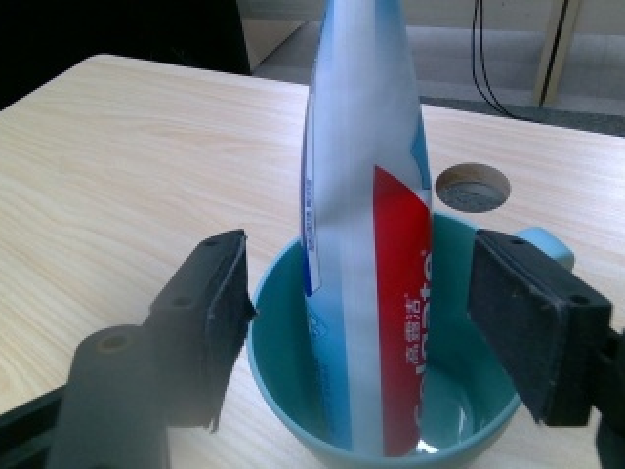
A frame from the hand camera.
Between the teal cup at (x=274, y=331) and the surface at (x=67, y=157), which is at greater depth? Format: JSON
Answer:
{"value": "surface at (x=67, y=157)"}
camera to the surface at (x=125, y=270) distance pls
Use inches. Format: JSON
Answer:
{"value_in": 11.9}
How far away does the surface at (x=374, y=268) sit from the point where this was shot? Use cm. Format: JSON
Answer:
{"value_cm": 13.2}
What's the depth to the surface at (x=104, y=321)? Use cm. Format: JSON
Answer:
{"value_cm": 27.5}
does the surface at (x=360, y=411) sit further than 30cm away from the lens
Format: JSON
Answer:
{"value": false}
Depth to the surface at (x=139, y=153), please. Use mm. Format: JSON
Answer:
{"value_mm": 396}
